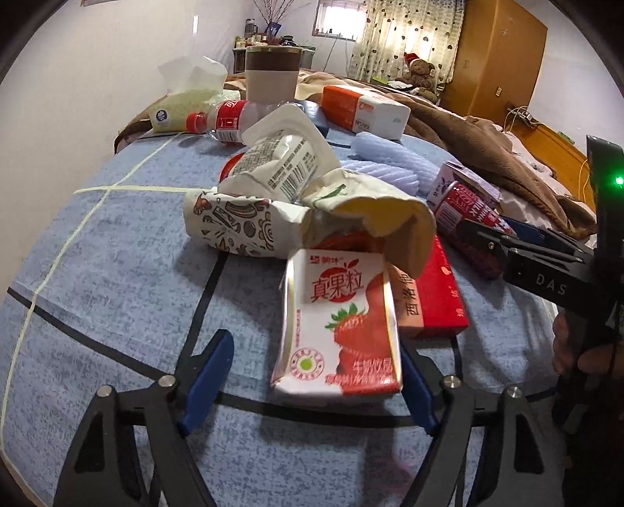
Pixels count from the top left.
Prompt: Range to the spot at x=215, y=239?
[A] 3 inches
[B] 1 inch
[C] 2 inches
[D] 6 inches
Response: D

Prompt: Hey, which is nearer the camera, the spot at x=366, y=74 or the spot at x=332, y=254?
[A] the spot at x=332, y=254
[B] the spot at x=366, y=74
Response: A

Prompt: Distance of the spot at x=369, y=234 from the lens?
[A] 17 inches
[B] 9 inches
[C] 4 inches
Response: C

